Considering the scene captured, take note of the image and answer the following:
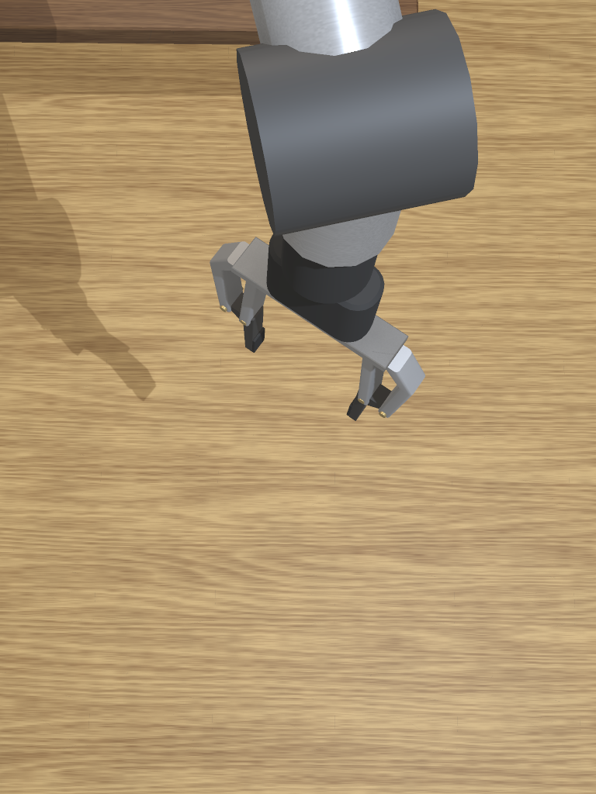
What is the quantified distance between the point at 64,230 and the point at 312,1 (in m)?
1.362

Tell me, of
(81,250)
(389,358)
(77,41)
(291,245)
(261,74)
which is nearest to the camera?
(261,74)

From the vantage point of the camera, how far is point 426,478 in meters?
1.585

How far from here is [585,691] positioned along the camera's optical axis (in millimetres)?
1521

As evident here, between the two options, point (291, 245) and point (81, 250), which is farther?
point (81, 250)

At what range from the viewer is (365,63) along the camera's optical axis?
0.362 metres

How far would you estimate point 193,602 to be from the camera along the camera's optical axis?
1.546 m

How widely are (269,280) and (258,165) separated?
141 millimetres

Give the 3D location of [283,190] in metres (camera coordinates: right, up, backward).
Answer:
(-0.005, 0.073, -0.368)

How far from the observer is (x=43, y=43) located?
1.732m

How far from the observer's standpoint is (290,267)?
48.5cm

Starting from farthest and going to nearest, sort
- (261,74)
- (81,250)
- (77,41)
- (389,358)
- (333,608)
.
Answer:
(81,250)
(333,608)
(77,41)
(389,358)
(261,74)

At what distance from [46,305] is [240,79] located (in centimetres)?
129.2

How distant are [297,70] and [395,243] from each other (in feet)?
4.320

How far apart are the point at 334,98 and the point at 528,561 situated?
1.294 m

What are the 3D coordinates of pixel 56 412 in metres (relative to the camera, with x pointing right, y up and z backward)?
(-0.371, -0.023, -1.604)

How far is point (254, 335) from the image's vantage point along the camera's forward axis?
0.654m

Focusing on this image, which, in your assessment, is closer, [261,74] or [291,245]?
[261,74]

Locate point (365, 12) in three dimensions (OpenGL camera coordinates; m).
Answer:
(0.023, 0.134, -0.364)

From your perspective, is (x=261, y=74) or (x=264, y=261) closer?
(x=261, y=74)

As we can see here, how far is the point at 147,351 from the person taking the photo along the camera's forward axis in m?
1.624

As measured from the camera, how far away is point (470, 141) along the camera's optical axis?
0.369 meters

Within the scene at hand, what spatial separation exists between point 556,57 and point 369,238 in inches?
56.93
